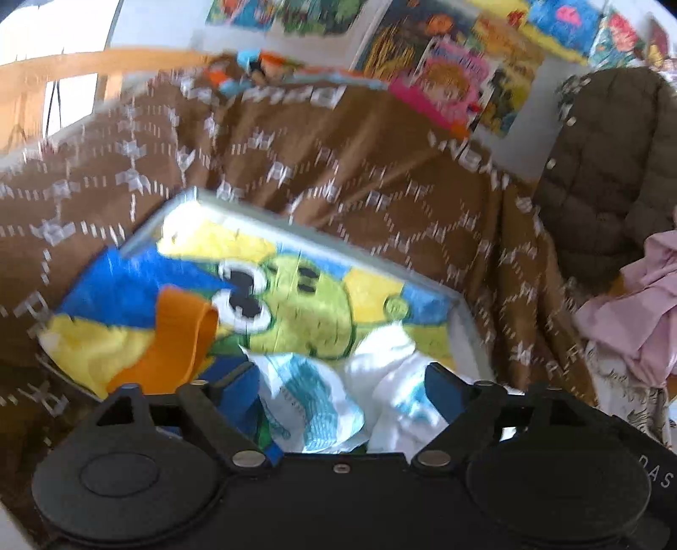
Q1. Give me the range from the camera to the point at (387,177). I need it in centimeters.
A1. ~44.8 centimeters

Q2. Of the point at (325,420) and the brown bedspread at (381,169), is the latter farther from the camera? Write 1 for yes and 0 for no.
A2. 1

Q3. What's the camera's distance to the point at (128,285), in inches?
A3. ~8.3 inches

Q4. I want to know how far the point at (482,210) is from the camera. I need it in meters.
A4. ~0.498 meters

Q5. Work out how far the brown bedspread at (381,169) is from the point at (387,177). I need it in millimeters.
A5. ~17 millimeters

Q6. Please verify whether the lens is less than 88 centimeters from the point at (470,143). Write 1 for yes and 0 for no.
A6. 1

